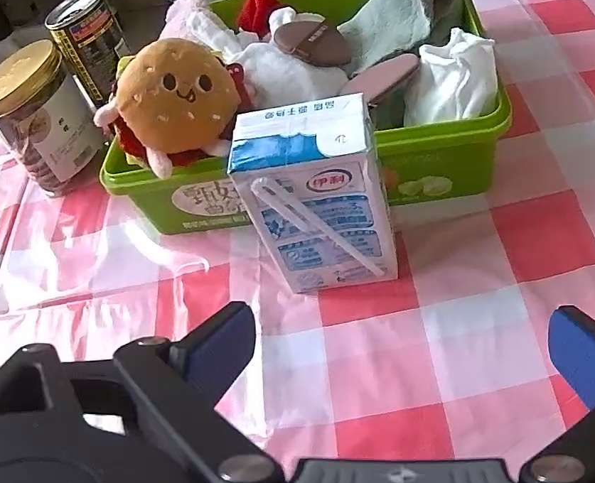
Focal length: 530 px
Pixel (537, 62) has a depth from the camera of 36.6 centimeters.
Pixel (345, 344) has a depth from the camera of 28.0 centimeters.
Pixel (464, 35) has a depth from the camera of 28.6 centimeters.
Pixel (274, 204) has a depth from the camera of 24.3 centimeters.
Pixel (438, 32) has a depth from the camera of 32.9 centimeters.
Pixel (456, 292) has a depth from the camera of 27.8 centimeters.
